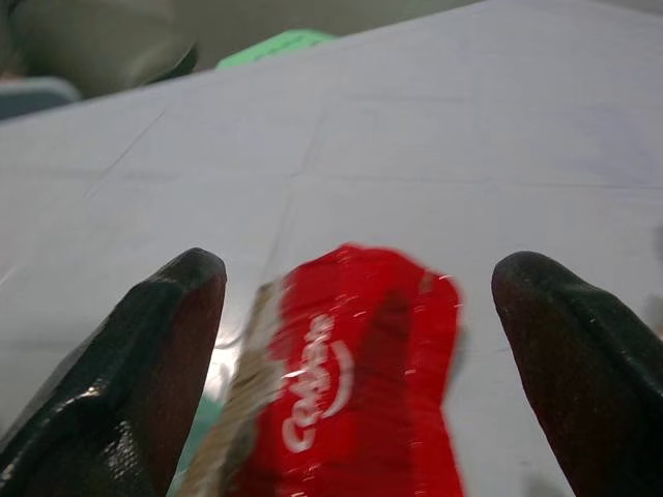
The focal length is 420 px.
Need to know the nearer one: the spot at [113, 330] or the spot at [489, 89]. the spot at [113, 330]
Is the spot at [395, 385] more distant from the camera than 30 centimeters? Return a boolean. false
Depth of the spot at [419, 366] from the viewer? roughly 13.9 centimeters
